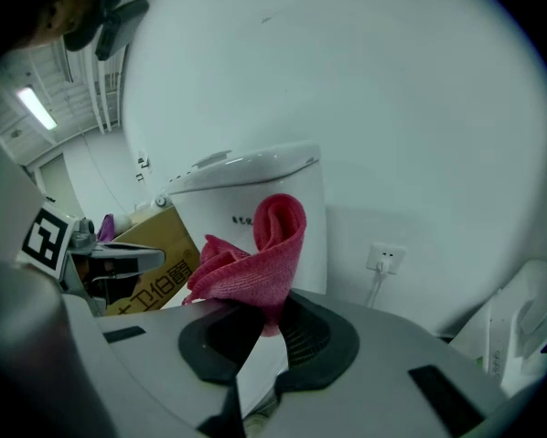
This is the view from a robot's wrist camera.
[request] I need to know which of the point at (374, 120) and the point at (206, 172) is farther from the camera. Answer in a sentence.
[reply] The point at (374, 120) is deeper.
[request] What distance separates the point at (328, 219) from the camera? Tell me briefly.
[reply] Roughly 31.8 cm.
[request] What distance is the point at (184, 292) from the camera at? Tell me briefly.
[reply] Roughly 35.1 cm from the viewpoint.
[request] What's the camera's distance to the point at (257, 271)? Answer in a sentence.
[reply] It's roughly 7.5 cm from the lens.
[request] Say the depth of the point at (331, 118). Tell me briefly.
[reply] Looks like 21.0 cm.
[request] How far does the point at (179, 255) lie from the point of view of this shot? Tell me briefly.
[reply] Close to 44.4 cm.
